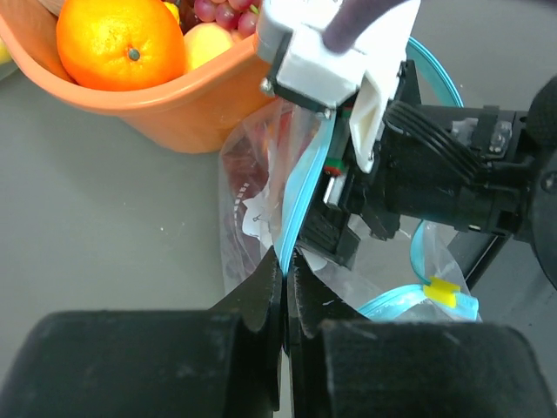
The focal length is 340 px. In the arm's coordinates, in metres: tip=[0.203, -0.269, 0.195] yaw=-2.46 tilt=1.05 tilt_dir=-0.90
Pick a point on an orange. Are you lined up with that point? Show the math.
Orange: pixel (118, 45)
Spot straight below the gripper: (285, 253)
Offset right in the picture: about -0.096 m
Offset up in the picture: about 0.120 m
Picture right, in the arm's axes = (cos(yaw), sin(yaw)) = (cos(-2.46), sin(-2.46)) = (-0.777, -0.630)
Picture up, in the arm's axes = (-sin(yaw), cos(yaw)) = (0.630, -0.777)
Move = offset right * picture right + offset up * picture up = -0.096 * (-0.777, -0.630) + 0.120 * (0.630, -0.777) = (0.150, -0.033) m
Target = tip + move = (0.203, -0.269) + (0.150, -0.033) = (0.353, -0.302) m
Length of the move = sqrt(0.150^2 + (-0.033)^2) = 0.154 m
Lined up (within 0.02 m)? 0.154 >= 0.02, so no
